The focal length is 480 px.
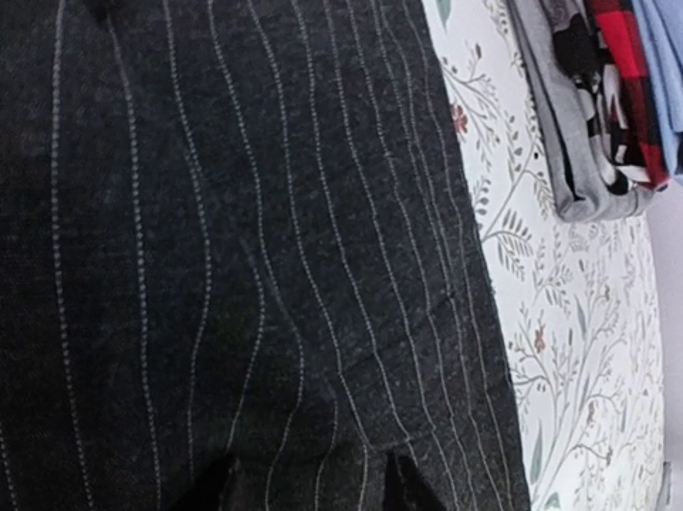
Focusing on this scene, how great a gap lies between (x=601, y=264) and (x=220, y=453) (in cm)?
31.2

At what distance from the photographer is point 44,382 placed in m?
0.057

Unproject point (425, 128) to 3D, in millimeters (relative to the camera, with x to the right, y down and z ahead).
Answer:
(25, -37, 138)

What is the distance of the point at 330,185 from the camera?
10.2 centimetres

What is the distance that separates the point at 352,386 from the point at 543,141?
0.208m

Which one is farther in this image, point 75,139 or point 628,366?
point 628,366

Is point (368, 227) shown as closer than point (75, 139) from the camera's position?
No

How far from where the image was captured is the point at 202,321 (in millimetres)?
78

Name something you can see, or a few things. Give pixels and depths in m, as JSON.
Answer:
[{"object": "red-and-black plaid garment", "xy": [622, 33], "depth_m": 0.212}, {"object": "light blue shirt", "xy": [682, 24], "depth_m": 0.188}]

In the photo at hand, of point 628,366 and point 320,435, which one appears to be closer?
point 320,435

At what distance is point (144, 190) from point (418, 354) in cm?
7.7

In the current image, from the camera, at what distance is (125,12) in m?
0.068

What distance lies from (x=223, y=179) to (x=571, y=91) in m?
0.236

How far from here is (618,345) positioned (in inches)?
13.22

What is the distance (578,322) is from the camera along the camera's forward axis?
0.872 feet

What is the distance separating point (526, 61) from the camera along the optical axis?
247mm

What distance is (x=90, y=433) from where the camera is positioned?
0.061 meters

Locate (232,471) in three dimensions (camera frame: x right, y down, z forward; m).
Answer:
(-0.021, 0.042, 0.086)
